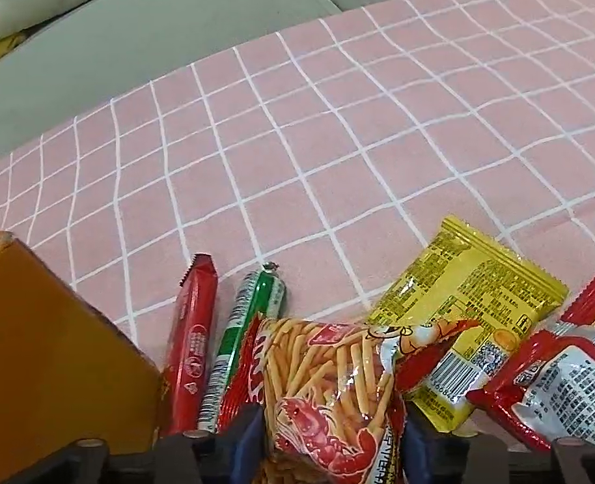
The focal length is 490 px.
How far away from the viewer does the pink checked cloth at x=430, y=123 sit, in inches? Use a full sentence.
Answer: The pink checked cloth at x=430, y=123 appears at a camera distance of 11.0 in.
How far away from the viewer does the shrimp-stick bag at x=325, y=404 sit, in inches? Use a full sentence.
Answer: The shrimp-stick bag at x=325, y=404 appears at a camera distance of 4.9 in.
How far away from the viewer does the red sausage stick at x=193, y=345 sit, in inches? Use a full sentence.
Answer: The red sausage stick at x=193, y=345 appears at a camera distance of 7.9 in.
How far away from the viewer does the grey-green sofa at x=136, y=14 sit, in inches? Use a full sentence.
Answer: The grey-green sofa at x=136, y=14 appears at a camera distance of 21.1 in.
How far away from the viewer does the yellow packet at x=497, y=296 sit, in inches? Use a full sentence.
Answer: The yellow packet at x=497, y=296 appears at a camera distance of 7.4 in.
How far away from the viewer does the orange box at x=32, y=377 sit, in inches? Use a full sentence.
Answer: The orange box at x=32, y=377 appears at a camera distance of 5.1 in.
